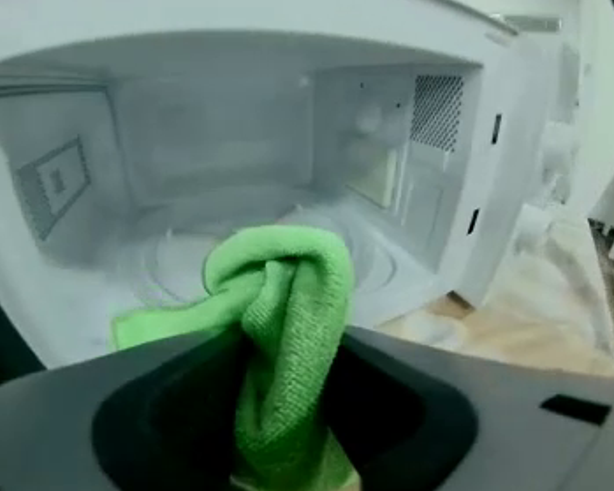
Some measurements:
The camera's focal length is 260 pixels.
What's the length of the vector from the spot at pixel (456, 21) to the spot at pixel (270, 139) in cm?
29.6 centimetres.
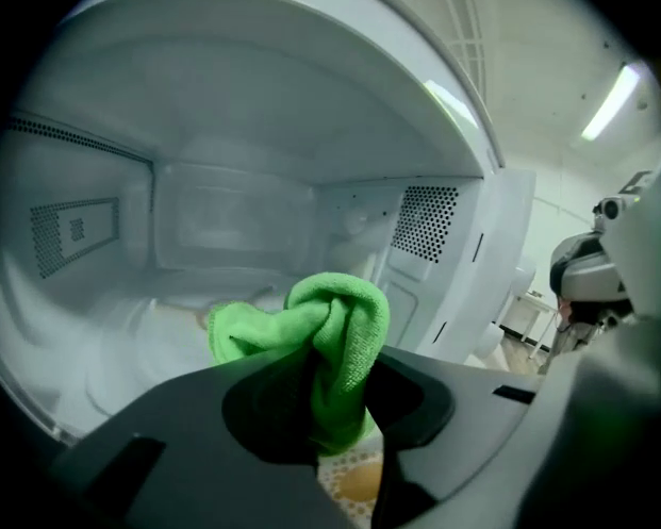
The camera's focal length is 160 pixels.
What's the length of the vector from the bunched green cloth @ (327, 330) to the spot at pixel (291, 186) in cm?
25.8 centimetres.
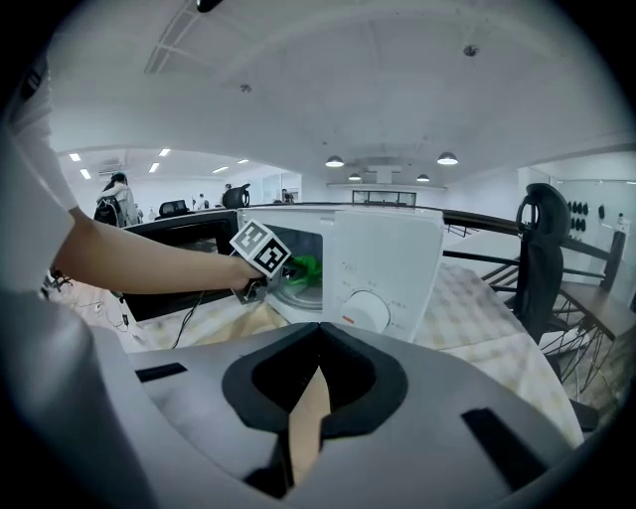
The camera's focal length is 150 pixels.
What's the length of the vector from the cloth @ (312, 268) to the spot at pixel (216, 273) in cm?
24.4 centimetres.
